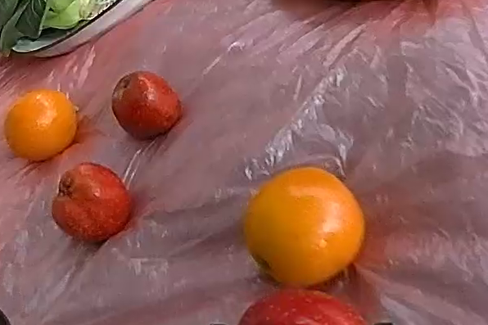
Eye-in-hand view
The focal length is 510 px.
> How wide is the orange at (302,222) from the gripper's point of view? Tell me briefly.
0.036 m wide.
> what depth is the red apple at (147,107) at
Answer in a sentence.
I'd estimate 0.218 m.
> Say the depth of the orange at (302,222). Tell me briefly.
Close to 0.150 m.
